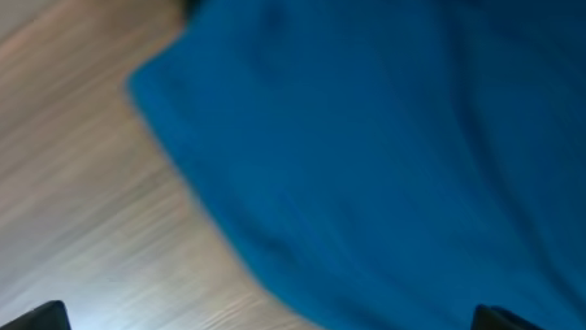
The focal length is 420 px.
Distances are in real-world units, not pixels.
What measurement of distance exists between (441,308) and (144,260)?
0.222 m

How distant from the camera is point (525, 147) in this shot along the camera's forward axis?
25.8 centimetres

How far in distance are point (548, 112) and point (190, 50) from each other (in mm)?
259

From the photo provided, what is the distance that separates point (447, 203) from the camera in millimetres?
262

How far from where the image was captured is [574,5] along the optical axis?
0.904ft

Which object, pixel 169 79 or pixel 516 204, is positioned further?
pixel 169 79

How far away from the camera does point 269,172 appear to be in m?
0.306

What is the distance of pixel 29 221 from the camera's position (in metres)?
0.365

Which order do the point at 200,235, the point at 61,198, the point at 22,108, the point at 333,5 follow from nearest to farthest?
the point at 333,5 → the point at 200,235 → the point at 61,198 → the point at 22,108

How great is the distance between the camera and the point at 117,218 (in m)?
0.346

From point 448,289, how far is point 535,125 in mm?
113

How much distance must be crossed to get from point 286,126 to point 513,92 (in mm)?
148

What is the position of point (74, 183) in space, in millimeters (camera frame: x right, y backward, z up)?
(-192, -363, -17)

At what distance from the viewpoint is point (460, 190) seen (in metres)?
0.261

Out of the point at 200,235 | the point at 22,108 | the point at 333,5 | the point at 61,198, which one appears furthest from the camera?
the point at 22,108

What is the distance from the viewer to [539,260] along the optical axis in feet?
0.804

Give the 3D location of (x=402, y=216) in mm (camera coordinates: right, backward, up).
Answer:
(69, -269, -33)

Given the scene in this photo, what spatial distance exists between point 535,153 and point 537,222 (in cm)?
4.1

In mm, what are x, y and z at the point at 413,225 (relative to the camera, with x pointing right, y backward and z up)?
(76, -266, -38)

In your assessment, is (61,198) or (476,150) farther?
(61,198)

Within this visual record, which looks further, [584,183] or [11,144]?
[11,144]

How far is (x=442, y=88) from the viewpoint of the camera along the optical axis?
27.4 cm

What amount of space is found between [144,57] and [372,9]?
8.13 inches
